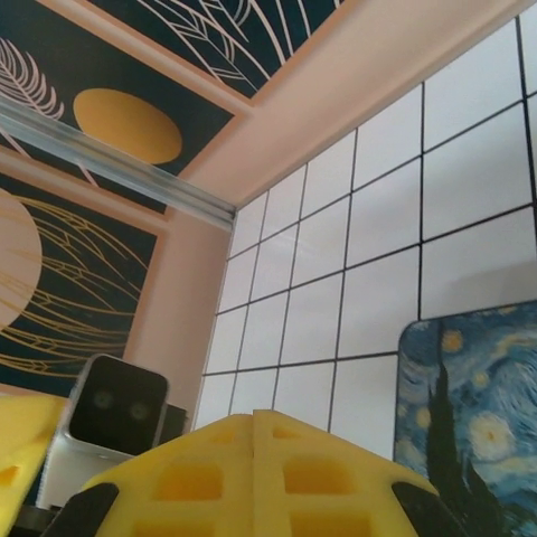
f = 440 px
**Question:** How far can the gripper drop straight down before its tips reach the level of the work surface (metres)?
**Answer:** about 0.25 m

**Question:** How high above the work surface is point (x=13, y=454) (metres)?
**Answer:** about 0.29 m

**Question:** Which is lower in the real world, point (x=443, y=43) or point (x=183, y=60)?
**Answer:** point (x=443, y=43)

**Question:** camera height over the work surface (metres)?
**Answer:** about 0.30 m

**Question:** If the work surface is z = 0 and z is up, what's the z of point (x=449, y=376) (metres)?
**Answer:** about 0.08 m

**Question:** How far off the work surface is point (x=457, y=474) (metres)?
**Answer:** about 0.07 m

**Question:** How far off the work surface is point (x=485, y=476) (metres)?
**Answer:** about 0.07 m

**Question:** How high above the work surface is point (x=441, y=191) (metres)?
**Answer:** about 0.00 m

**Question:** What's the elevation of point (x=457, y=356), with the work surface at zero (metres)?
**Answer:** about 0.07 m

